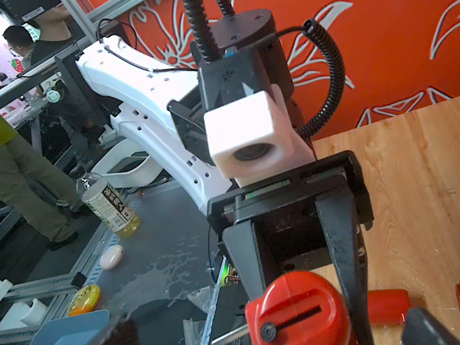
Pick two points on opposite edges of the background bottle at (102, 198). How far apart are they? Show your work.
Physical size ≈ 16.8 cm
Endpoints: (82, 178), (134, 231)
Apparent size = √((134 − 82)² + (231 − 178)²) = 74 px
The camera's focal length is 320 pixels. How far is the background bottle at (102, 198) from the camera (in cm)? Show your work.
Distance from the camera = focal length × physical size ÷ apparent size = 320 × 16.8 ÷ 74 = 72.6 cm
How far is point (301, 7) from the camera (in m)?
0.633
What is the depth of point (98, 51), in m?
0.397
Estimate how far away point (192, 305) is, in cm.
54.7
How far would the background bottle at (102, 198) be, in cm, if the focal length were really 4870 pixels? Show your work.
Distance from the camera = focal length × physical size ÷ apparent size = 4870 × 16.8 ÷ 74 = 1105.6 cm
